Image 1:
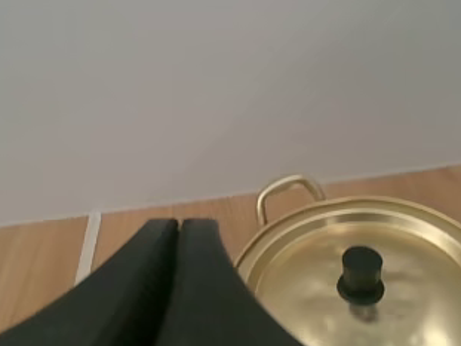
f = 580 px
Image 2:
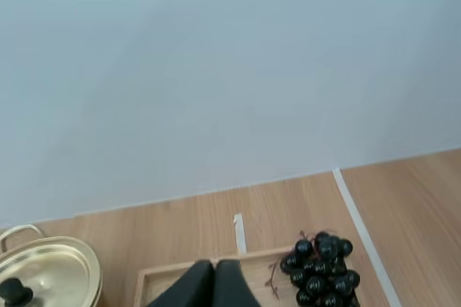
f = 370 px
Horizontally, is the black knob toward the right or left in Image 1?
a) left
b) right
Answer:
b
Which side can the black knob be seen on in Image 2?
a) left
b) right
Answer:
a
